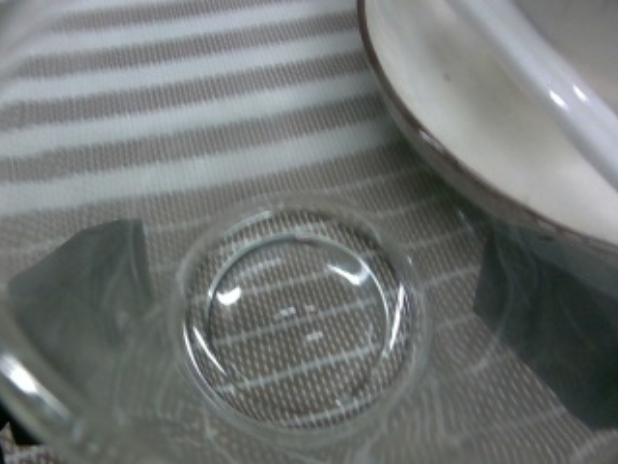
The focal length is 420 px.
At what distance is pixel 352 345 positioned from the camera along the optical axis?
0.113 m

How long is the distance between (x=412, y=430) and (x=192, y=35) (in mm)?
155

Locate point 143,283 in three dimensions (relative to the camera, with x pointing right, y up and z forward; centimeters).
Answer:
(-3.7, -1.2, 9.1)

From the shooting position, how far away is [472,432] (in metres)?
0.085

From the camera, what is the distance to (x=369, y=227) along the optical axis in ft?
0.425

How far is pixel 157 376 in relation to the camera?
0.084 meters

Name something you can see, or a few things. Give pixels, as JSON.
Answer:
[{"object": "glass", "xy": [250, 290]}]

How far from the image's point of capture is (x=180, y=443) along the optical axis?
0.079 m

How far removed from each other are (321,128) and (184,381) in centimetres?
9.5

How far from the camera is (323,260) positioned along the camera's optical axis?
11.7cm

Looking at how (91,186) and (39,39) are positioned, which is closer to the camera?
(91,186)

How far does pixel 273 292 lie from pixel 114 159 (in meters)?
0.064

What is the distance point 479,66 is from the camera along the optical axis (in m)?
0.148

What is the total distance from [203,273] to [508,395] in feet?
0.227

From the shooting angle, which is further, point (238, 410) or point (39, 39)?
point (39, 39)

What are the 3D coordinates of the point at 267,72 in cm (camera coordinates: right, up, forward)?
(-1.6, 5.9, 15.5)

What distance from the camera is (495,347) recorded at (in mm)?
93
